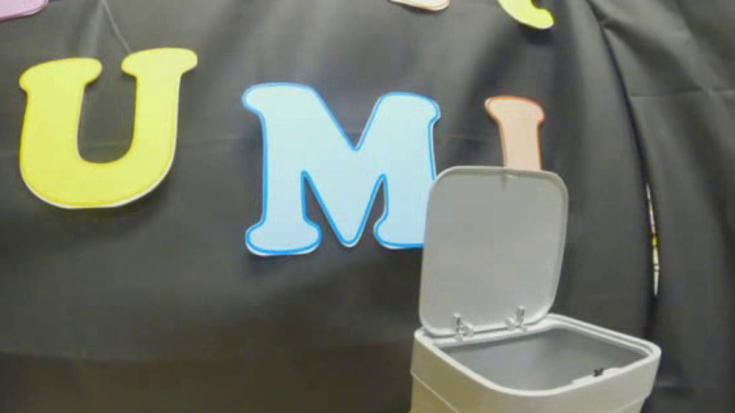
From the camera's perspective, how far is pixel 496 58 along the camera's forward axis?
38.64 inches

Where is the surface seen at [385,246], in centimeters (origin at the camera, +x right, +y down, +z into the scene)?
(3.3, 8.0, 74.1)

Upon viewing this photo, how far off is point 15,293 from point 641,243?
1.555 meters

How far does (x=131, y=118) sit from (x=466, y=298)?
63.9 centimetres

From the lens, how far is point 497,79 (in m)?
0.982

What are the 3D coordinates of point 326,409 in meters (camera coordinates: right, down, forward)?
(-0.060, 0.416, 0.672)

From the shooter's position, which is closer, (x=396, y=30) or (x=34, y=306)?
(x=34, y=306)

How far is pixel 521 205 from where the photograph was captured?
1.699 feet

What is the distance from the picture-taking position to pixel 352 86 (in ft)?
2.702

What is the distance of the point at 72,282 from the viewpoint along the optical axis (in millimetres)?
555

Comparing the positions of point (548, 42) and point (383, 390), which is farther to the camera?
point (548, 42)

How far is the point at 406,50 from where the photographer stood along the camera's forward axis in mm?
879

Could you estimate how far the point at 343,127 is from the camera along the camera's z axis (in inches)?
31.81

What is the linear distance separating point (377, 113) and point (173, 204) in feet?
1.381

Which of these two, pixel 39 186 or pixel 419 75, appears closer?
pixel 39 186

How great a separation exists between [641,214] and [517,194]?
2.917ft

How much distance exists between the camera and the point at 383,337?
716mm

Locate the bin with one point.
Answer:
[531,390]
